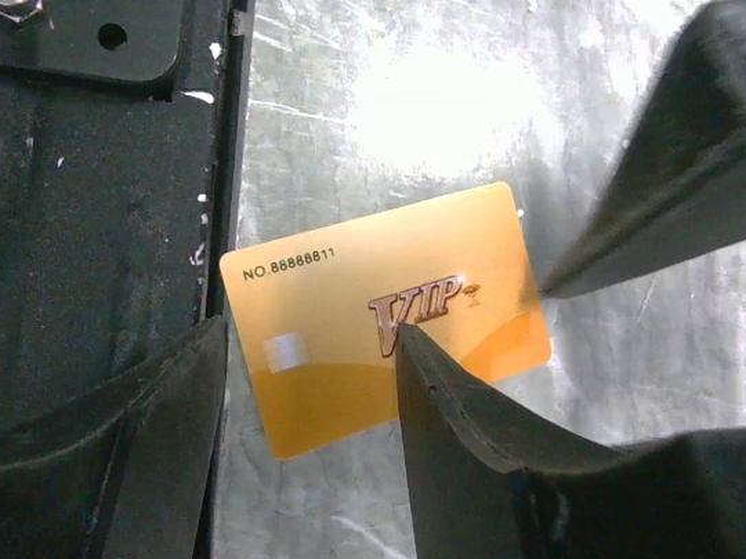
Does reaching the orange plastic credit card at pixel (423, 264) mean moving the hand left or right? right
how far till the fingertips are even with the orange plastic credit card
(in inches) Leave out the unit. 0.9
